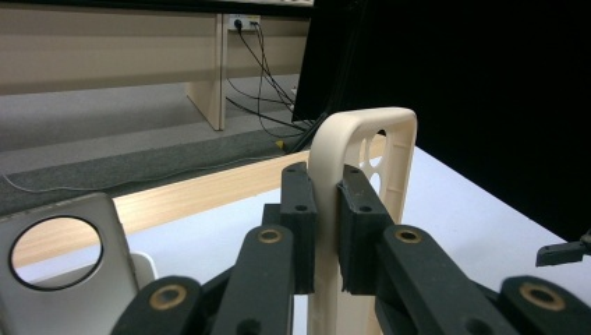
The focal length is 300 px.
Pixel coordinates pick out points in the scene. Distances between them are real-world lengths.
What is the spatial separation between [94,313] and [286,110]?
2.045 m

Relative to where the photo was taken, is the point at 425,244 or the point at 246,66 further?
the point at 246,66

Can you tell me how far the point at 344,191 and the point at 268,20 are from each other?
1.678 metres

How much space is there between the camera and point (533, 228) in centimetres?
49.6

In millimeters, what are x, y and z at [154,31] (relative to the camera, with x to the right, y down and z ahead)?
(-645, -622, 1372)

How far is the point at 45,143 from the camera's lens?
1.543m

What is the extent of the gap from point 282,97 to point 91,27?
1116 mm

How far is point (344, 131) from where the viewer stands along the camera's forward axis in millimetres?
96

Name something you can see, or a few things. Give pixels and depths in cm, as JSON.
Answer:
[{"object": "case", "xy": [328, 173], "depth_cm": 9.5}]

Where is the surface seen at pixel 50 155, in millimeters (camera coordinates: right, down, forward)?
(-1200, -59, 1473)

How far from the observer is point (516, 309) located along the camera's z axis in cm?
5.2

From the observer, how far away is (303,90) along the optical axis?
62.32 inches

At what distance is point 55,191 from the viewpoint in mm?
1289

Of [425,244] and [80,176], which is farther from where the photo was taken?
[80,176]

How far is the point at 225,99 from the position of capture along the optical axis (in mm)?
1759

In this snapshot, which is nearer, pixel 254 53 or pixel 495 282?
pixel 495 282

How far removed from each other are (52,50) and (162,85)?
3.370ft

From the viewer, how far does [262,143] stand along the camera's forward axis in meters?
1.829
